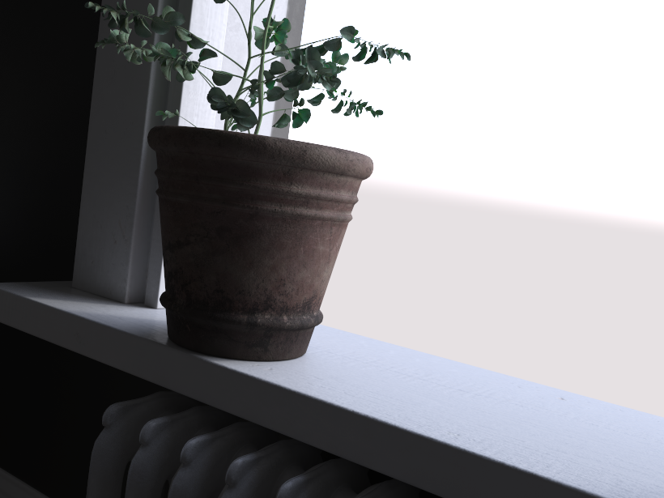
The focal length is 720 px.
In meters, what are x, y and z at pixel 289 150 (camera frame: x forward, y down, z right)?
(1.02, -0.14, -0.06)

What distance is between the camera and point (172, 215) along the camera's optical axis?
3.62 ft

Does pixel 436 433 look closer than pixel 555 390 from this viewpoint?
Yes

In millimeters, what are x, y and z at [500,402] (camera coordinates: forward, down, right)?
(1084, 231, 254)

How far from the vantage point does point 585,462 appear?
86 centimetres

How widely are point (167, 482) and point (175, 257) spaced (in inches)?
26.5

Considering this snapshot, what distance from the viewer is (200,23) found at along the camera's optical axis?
1.40 metres

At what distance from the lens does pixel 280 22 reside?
1.24 metres

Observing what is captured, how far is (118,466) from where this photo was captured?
110 cm

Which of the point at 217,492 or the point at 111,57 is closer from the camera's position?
the point at 217,492

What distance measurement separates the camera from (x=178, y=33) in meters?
1.10

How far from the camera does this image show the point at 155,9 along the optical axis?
139 centimetres

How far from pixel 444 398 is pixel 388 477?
0.26m

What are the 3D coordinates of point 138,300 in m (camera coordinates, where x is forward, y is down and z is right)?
(1.46, 0.10, -0.40)

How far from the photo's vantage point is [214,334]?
110cm

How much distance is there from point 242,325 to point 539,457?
0.47 m

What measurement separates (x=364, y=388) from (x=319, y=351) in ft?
0.69

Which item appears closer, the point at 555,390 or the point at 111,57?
the point at 555,390

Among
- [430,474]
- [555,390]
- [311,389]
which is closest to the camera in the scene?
[430,474]

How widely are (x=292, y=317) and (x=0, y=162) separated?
4.02 feet

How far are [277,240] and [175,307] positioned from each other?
0.20 metres

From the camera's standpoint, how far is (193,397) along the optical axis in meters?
1.10

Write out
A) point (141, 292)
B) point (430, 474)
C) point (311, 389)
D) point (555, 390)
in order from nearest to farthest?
point (430, 474), point (311, 389), point (555, 390), point (141, 292)
